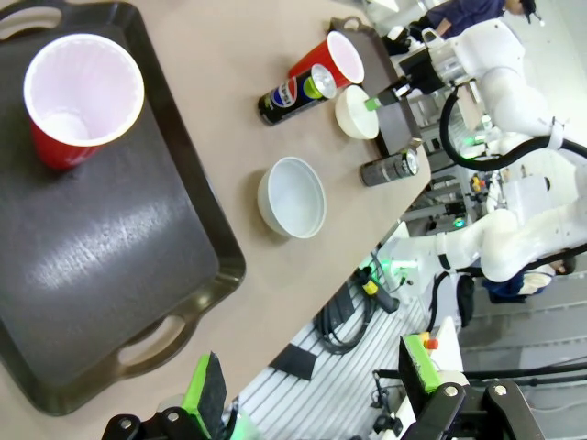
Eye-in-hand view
how far between the red plastic cup at [82, 96] and the spot at [59, 284] 17.5 cm
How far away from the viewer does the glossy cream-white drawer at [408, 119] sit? I can't find the glossy cream-white drawer in this picture.
